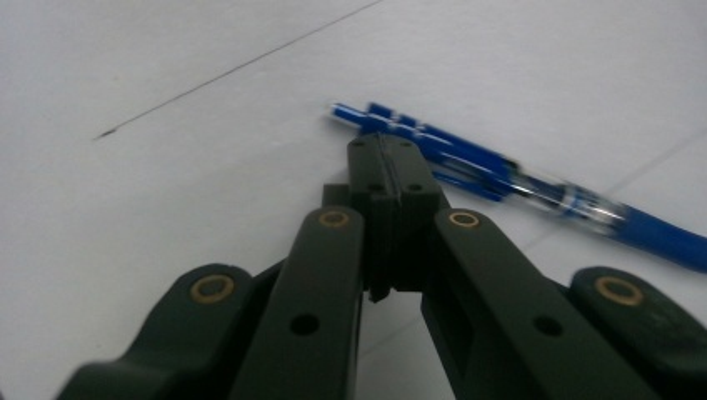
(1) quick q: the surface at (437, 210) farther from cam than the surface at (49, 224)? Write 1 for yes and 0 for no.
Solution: 0
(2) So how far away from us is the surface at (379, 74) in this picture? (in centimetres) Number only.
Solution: 11.4
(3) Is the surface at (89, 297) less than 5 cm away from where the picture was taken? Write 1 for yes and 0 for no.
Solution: 0
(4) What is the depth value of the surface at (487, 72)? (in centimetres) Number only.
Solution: 11.9
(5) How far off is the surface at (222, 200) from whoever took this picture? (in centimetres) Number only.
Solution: 10.5
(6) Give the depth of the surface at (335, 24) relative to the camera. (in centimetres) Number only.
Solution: 11.3
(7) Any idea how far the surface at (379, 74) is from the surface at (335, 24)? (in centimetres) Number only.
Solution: 2.1
